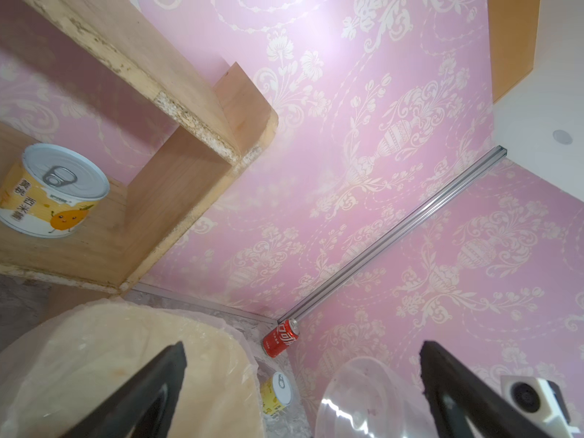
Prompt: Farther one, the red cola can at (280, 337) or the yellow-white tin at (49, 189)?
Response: red cola can

